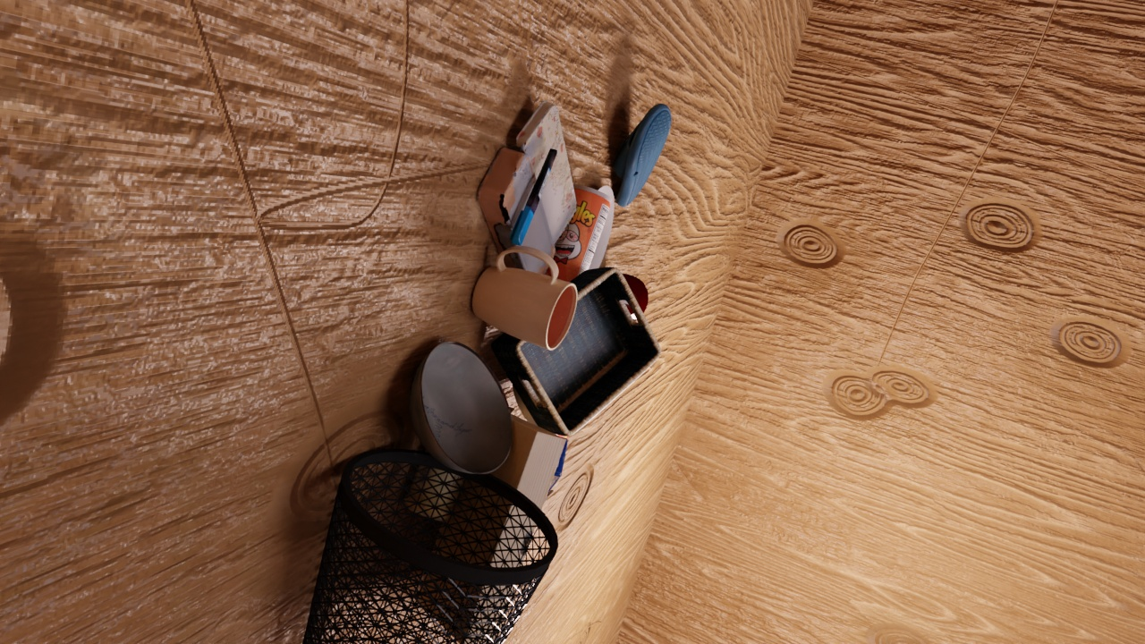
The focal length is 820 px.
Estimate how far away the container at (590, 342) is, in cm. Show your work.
Edge pixels: (515, 400), (642, 307)
True span ≈ 20.4 cm
Span in pixels = √((642 − 515)² + (400 − 307)²) = 157 px
Distance from the camera = focal length × true span / span in pixels = 820 × 20.4 / 157 = 106.5 cm
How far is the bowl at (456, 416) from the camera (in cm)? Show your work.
Edge pixels: (458, 343), (458, 472)
True span ≈ 13.9 cm
Span in pixels = 472 − 343 = 129 px
Distance from the camera = focal length × true span / span in pixels = 820 × 13.9 / 129 = 88.4 cm
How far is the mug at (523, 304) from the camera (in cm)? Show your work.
Edge pixels: (477, 279), (572, 320)
True span ≈ 12.0 cm
Span in pixels = √((572 − 477)² + (320 − 279)²) = 103 px
Distance from the camera = focal length × true span / span in pixels = 820 × 12.0 / 103 = 95.5 cm
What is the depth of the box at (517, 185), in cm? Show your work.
Edge pixels: (559, 111), (495, 247)
True span ≈ 18.0 cm
Span in pixels = √((559 − 495)² + (247 − 111)²) = 150 px
Distance from the camera = focal length × true span / span in pixels = 820 × 18.0 / 150 = 98.4 cm
